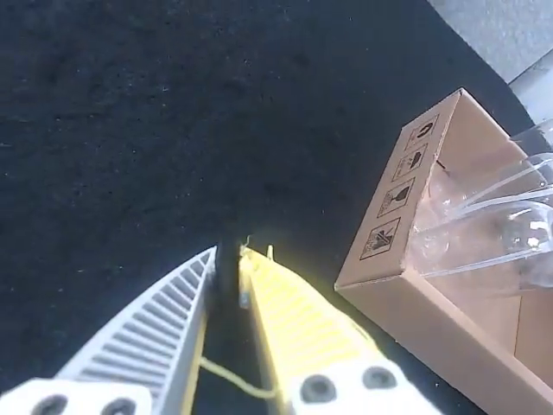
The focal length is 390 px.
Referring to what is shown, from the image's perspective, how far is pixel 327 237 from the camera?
0.755ft

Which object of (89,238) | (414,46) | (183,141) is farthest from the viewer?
(414,46)

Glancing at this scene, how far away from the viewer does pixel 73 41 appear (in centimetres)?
20.3

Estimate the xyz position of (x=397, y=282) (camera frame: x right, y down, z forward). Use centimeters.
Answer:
(6.1, 3.8, 18.4)

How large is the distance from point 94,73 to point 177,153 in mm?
58

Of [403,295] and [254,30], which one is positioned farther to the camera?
[254,30]

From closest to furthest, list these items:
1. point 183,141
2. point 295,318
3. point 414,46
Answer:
1. point 295,318
2. point 183,141
3. point 414,46

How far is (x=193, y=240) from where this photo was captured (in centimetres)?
19.2

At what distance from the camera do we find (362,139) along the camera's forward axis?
0.907 ft

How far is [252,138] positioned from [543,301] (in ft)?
0.785

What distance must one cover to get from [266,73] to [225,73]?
0.099 feet

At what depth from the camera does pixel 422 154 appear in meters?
0.239

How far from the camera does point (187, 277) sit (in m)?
0.116

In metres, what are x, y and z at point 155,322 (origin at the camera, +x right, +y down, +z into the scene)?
(-0.027, 0.029, 0.096)

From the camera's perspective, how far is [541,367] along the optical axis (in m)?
0.249

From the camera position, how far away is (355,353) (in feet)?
0.283

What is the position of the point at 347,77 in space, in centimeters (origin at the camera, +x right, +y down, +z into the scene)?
(6.1, -9.3, 29.6)

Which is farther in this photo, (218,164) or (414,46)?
(414,46)

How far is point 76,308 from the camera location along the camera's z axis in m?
0.159

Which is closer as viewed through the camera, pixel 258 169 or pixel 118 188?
pixel 118 188

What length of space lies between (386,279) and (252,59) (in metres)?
0.162

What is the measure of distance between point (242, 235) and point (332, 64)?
16.1 centimetres

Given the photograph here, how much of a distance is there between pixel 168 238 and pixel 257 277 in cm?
7.9
